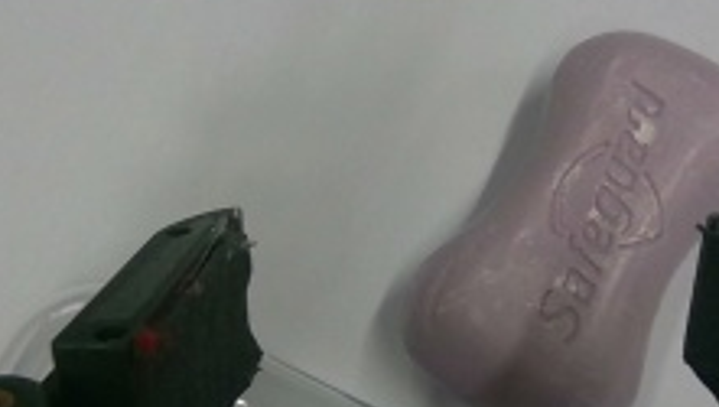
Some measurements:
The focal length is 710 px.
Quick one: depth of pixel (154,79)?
Somewhere near 199 mm.
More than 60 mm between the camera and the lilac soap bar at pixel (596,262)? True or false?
True.
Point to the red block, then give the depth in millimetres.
I don't see a red block.
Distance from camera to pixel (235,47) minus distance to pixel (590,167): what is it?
Roughly 58 mm farther from the camera.
